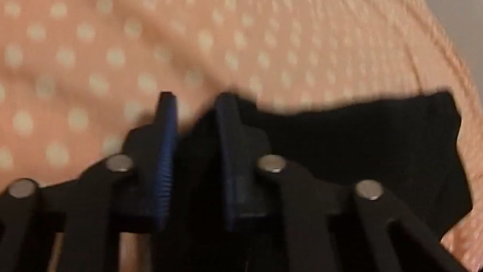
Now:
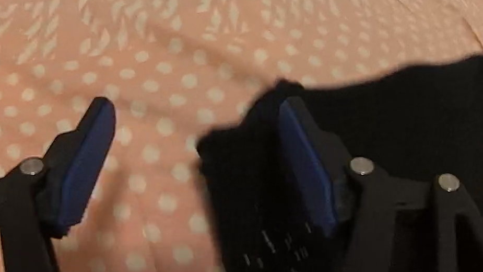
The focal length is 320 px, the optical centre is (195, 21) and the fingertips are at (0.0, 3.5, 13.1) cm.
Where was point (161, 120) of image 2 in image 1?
[73, 107]
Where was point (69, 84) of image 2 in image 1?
out of view
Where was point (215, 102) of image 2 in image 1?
[146, 94]
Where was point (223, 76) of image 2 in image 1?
[159, 60]
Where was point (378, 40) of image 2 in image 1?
[328, 48]
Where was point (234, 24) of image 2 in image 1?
out of view
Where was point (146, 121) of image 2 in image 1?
[54, 106]
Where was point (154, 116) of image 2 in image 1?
[66, 102]
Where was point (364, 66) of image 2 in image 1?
[313, 76]
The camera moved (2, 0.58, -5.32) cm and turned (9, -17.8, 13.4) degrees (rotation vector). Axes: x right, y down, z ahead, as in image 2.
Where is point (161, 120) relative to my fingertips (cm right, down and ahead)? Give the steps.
In image 1: (73, 107)
Lens distortion: large, but it has little effect on this depth
With the camera's turn undone = (73, 107) rotated by (-9, 17.8, -13.4) degrees = (202, 172)
Shift in y = 172 - 120 = 52 px
Pixels from centre = 172 - 21 = 151 px
Depth = (focal length · move down - pixels from centre · move ahead) / shift = (320 · 0.58 - 151 · (-5.32)) / 52 = (185.6 - (-803.32)) / 52 = 988.92 / 52 = 19.0 cm
Right of the camera ≈ -2.2 cm
Down from the camera ≈ 6.1 cm
From the fingertips = (right, down, depth) - fingertips = (-2.2, 6.1, 19.0) - (0.0, 3.5, 13.1) = (-2.2, 2.6, 5.9) cm
Between the fingers? no
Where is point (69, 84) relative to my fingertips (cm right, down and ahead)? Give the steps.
In image 1: out of view, so can't triangulate
Estimated depth ≈ 19.8 cm
Right of the camera ≈ -8.4 cm
Down from the camera ≈ 4.2 cm
From the fingertips = (right, down, depth) - fingertips = (-8.4, 4.2, 19.8) - (0.0, 3.5, 13.1) = (-8.4, 0.7, 6.7) cm
Between the fingers? no
